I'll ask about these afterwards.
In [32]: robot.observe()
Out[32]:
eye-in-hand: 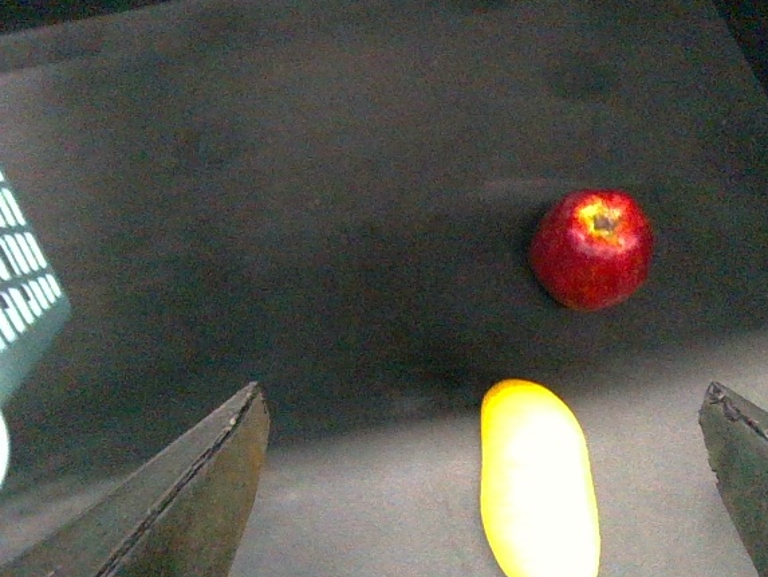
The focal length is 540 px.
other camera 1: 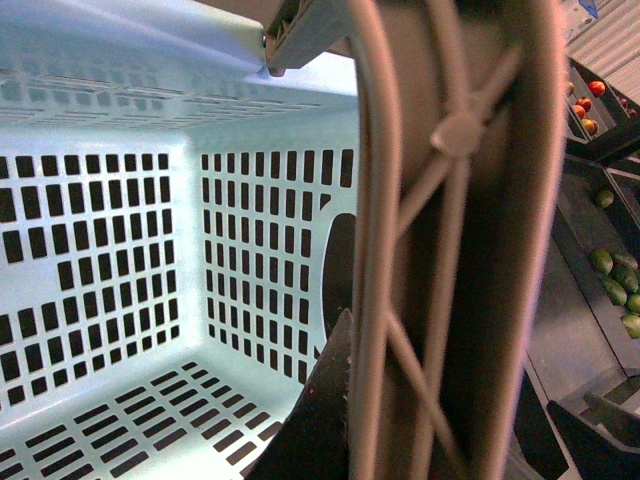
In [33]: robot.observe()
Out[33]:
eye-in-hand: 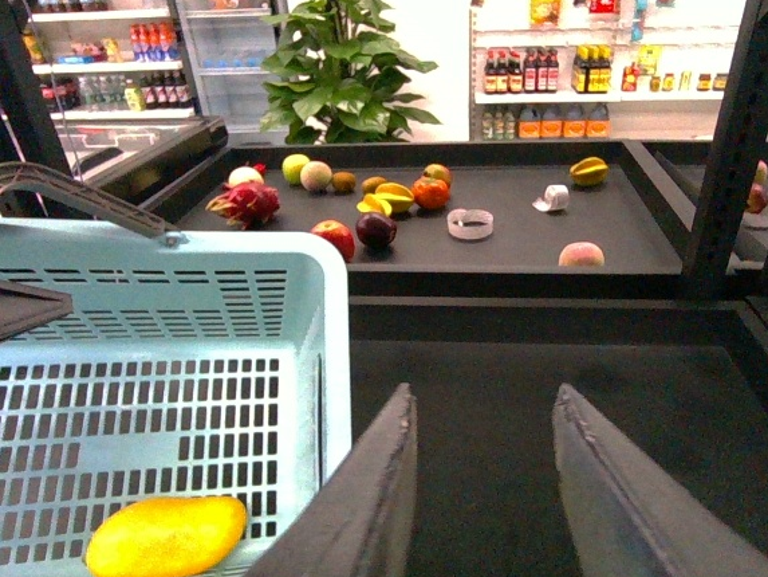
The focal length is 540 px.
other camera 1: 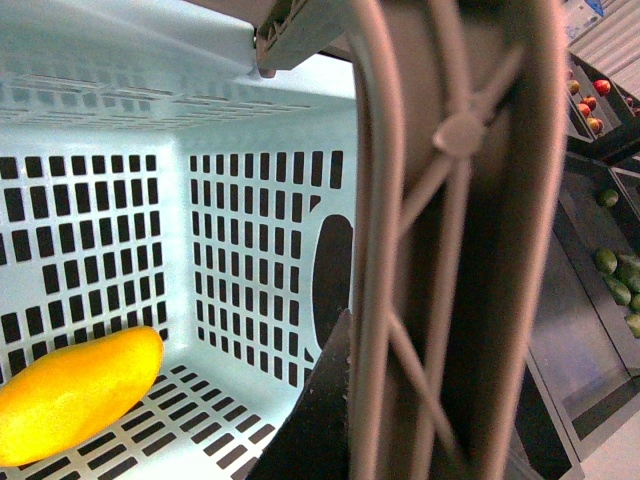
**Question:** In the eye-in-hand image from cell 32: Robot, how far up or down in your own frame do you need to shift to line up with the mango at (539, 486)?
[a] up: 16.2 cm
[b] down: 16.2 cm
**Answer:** [b] down: 16.2 cm

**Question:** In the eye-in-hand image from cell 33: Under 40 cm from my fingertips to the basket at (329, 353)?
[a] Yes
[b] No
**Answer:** [a] Yes

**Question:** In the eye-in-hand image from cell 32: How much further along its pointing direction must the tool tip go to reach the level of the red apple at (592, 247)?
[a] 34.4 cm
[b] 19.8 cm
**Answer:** [b] 19.8 cm

